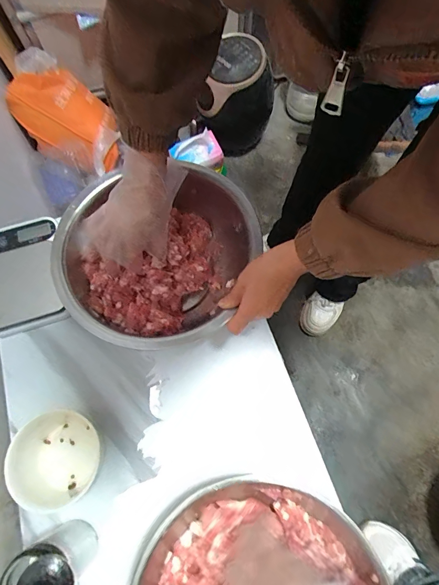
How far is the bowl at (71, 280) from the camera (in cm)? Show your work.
Edge pixels: (51, 253), (261, 253)
Actual size ~ 31.3 cm
Size in the image = 261 - 51 = 210 px
Focal length ~ 340 px
Depth = focal length * actual size / size in the image = 340 * 31.3 / 210 = 50.7 cm
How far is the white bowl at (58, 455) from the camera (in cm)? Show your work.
Edge pixels: (54, 410), (53, 513)
Actual size ~ 13.4 cm
Size in the image = sqrt((54 - 53)**2 + (513 - 410)**2) = 103 px
Depth = focal length * actual size / size in the image = 340 * 13.4 / 103 = 44.2 cm
